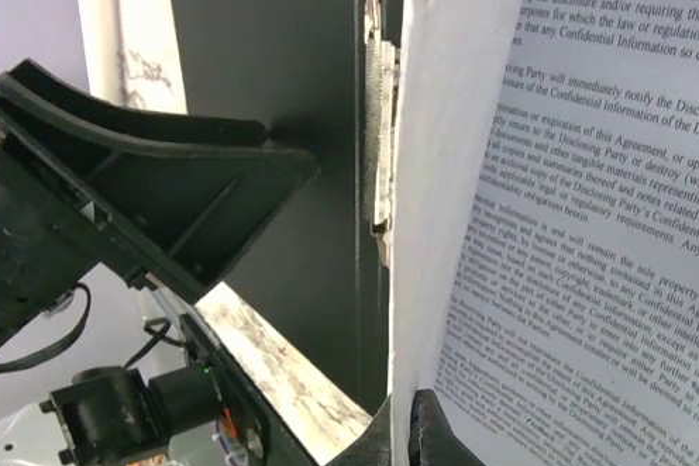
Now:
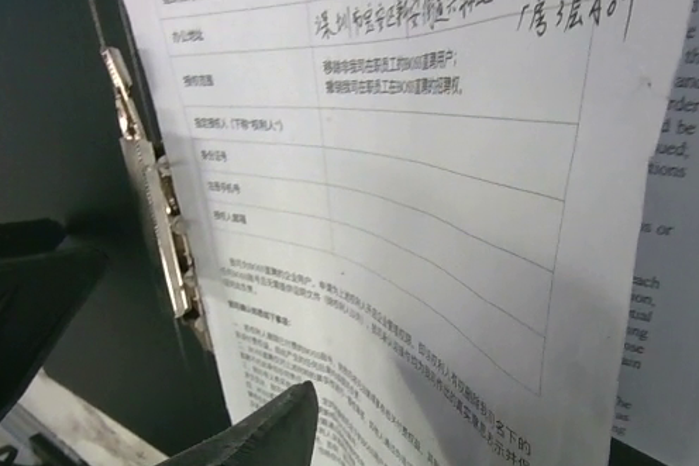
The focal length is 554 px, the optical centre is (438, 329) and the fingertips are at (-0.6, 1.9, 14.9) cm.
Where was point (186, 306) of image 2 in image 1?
[386, 215]
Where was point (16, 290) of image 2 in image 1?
[240, 174]
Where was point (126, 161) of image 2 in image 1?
[356, 68]
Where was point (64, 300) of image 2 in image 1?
[275, 191]
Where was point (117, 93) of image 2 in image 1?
out of view
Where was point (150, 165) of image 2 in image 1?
[388, 68]
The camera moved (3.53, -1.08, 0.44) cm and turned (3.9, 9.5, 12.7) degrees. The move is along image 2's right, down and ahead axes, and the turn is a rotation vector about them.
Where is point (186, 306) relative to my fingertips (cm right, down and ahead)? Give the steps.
Match in image 1: (386, 215)
Lens distortion: small
Corrected for the turn = (386, 215) rotated by (-3.9, -9.5, -12.7) degrees = (272, 275)
Disparity in x = 272 − 186 = 86 px
Pixels from centre = 272 − 438 = -166 px
Depth = (focal length × move right − pixels from centre × move ahead) / disparity = (554 × 3.53 − (-166) × 0.44) / 86 = (1955.62 − (-73.04)) / 86 = 2028.66 / 86 = 23.6 cm
Right of the camera = (x − centre x) × depth / focal length = (186 − 438) × 23.6 / 554 = -10.7 cm
Down from the camera = (y − centre y) × depth / focal length = (306 − 329) × 23.6 / 554 = -1.0 cm
From the fingertips = (right, down, depth) − fingertips = (-10.7, -1.0, 23.6) − (-0.6, 1.9, 14.9) = (-10.1, -2.9, 8.7) cm
Is that point where the fingertips would close? no
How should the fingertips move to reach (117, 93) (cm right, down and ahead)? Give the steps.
Match in image 1: out of view, so can't triangulate
Estimated depth ≈ 21.0 cm
Right of the camera ≈ -12.3 cm
Down from the camera ≈ -9.1 cm
From the fingertips = (right, down, depth) − fingertips = (-12.3, -9.1, 21.0) − (-0.6, 1.9, 14.9) = (-11.7, -11.0, 6.1) cm
Is that point where the fingertips would close? no
